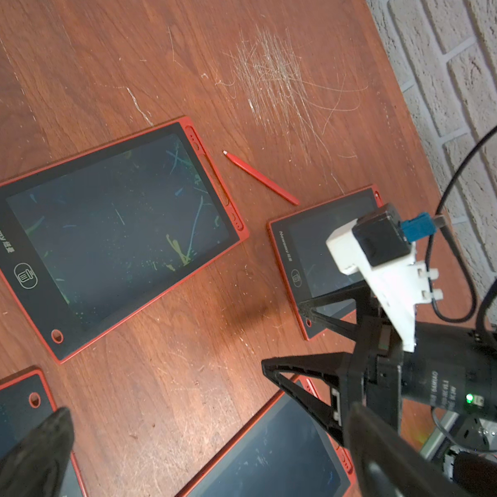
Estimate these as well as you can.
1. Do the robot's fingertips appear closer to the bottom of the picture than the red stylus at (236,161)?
yes
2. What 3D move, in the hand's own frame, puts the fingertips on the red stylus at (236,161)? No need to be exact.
3 centimeters to the right, then 3 centimeters up, then 27 centimeters forward
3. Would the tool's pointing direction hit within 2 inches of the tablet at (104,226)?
no
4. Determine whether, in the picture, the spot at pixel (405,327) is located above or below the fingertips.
above
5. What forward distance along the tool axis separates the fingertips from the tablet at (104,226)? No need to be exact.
around 18 centimeters
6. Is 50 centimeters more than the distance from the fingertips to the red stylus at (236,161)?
yes
